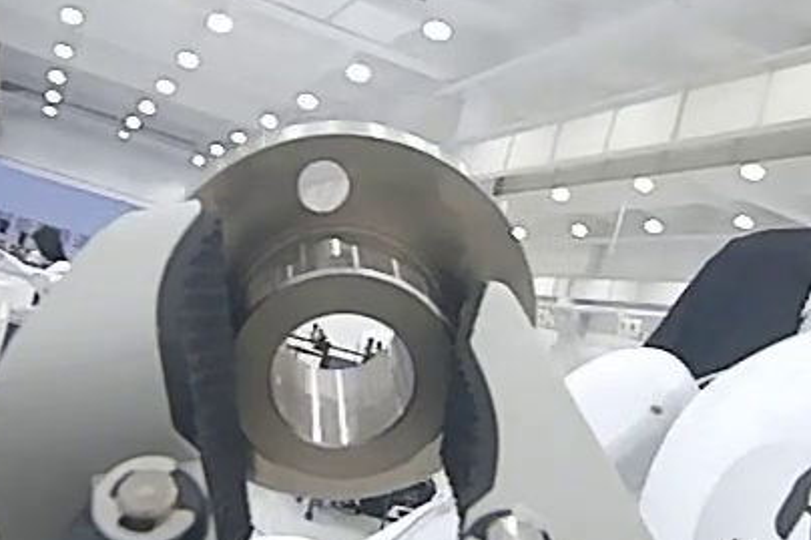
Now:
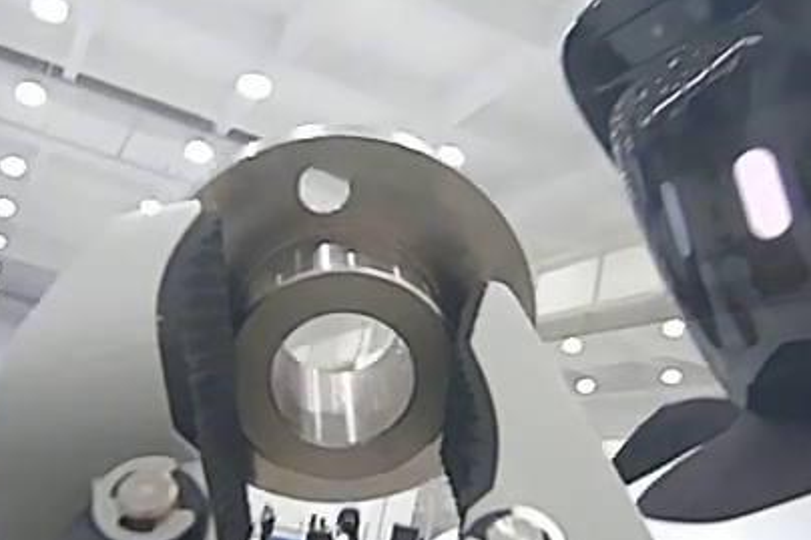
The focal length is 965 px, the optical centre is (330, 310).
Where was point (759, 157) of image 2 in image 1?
out of view
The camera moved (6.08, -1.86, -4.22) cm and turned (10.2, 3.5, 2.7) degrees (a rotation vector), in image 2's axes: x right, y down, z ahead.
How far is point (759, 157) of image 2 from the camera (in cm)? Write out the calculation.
Match in image 1: out of view, so can't triangulate
Depth ≈ 40.1 cm
